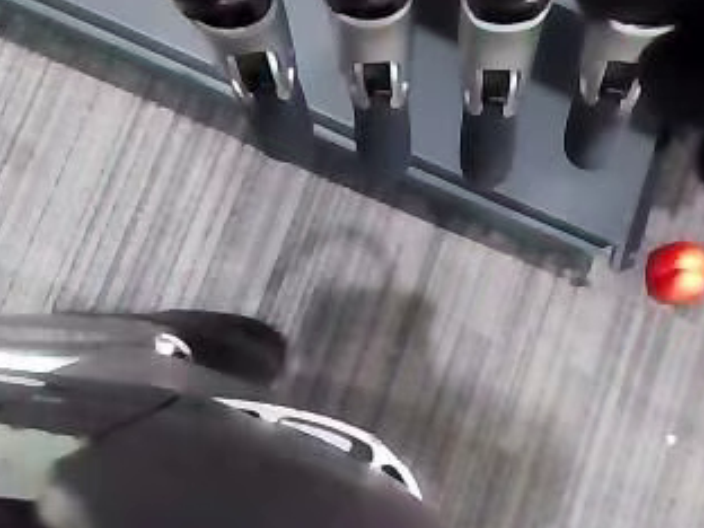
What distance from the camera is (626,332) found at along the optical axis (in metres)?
0.618

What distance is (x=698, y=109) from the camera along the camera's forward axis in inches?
2.66

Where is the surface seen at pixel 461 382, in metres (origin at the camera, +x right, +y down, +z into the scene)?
(0.097, 0.105, 0.594)

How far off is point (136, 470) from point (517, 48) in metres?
0.114

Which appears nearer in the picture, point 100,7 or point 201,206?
point 100,7

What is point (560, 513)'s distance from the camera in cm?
58.3

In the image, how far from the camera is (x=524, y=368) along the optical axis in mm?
603

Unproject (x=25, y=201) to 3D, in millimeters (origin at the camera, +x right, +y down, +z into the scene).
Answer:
(-237, -43, 568)

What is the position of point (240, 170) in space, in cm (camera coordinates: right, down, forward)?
(-8.7, -7.4, 59.2)

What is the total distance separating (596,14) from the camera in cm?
8.1

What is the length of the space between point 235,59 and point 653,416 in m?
0.585

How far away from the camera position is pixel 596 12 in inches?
3.03

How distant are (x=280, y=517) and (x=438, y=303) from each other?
0.482m

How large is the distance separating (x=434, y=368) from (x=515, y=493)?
13.4 centimetres

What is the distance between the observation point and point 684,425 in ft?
1.995

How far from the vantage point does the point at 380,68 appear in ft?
0.491

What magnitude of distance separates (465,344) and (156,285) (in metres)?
0.258

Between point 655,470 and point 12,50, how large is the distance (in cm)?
63.4

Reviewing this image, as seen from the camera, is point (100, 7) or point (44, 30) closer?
point (100, 7)

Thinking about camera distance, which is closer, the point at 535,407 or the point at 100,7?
the point at 100,7

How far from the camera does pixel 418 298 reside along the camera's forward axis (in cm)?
60.1
